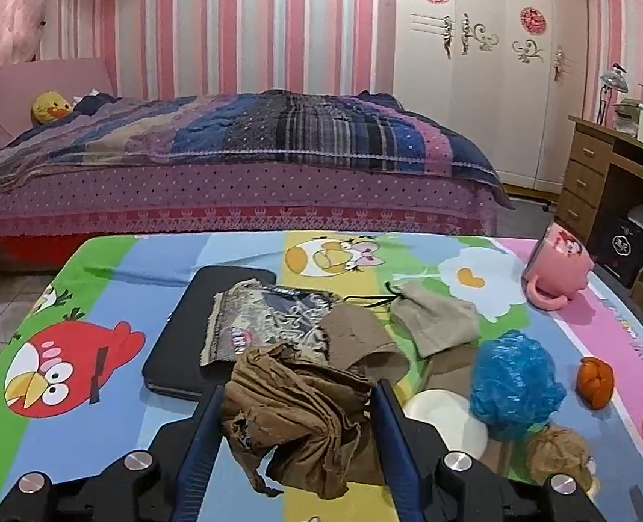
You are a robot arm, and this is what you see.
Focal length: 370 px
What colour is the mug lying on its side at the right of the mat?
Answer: The mug is pink.
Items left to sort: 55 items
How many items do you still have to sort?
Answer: 55 items
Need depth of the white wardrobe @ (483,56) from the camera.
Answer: 206.7 centimetres.
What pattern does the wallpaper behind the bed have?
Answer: The wallpaper has vertical stripes.
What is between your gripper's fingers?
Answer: A crumpled brown wad that looks like paper is between my gripper's fingers.
